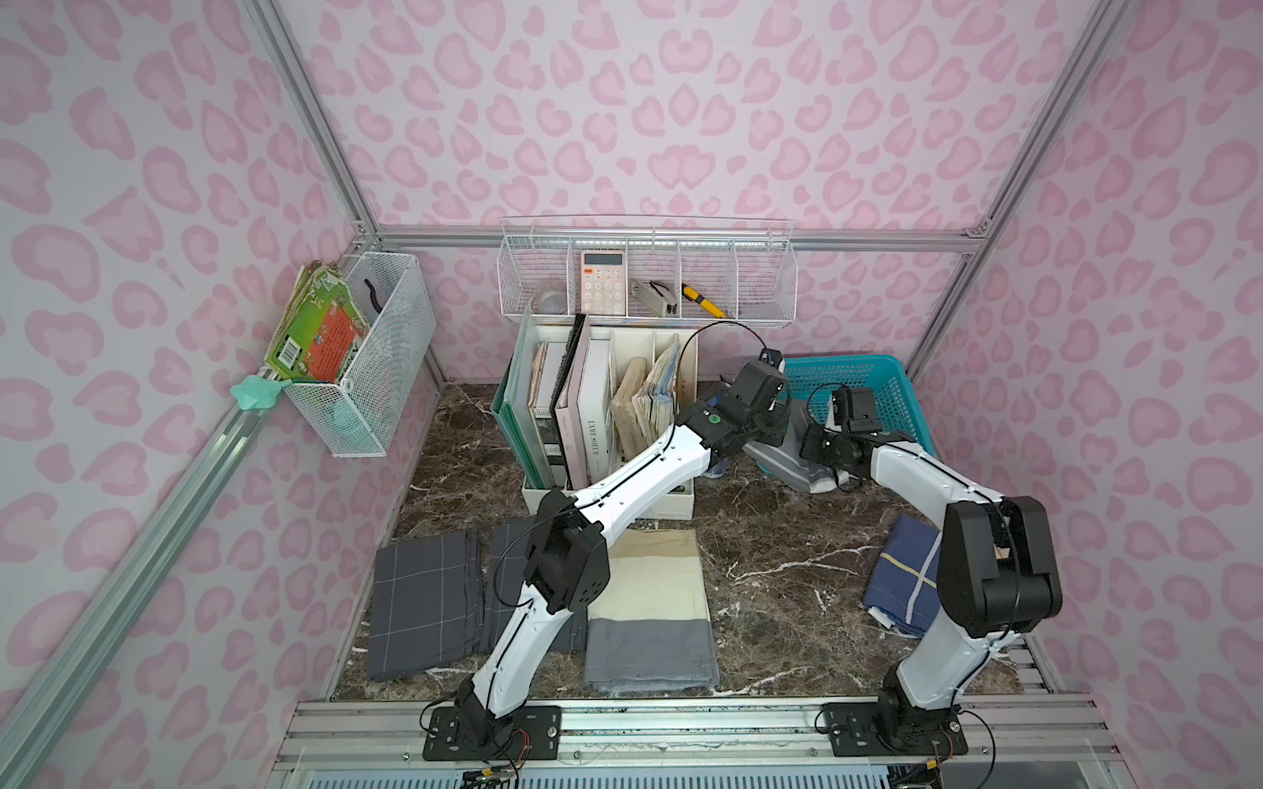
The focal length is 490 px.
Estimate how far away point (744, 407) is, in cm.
66.4
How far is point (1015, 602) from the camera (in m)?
0.484
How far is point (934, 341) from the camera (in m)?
1.148
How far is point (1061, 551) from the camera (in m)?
0.835
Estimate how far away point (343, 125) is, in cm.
83.0
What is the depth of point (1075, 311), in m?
0.801
